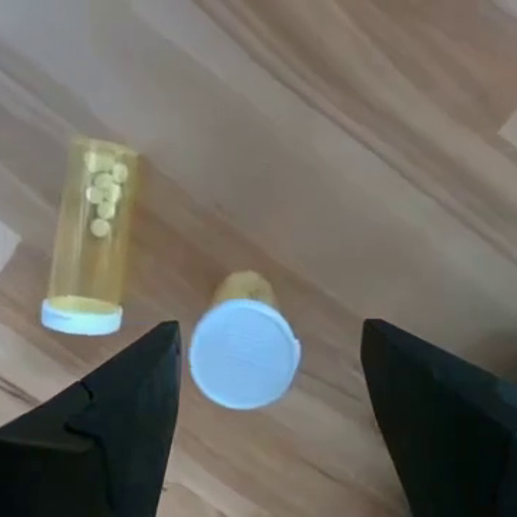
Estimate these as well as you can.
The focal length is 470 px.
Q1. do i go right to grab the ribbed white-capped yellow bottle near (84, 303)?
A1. no

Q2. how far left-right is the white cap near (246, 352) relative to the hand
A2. left: 0.3 inches

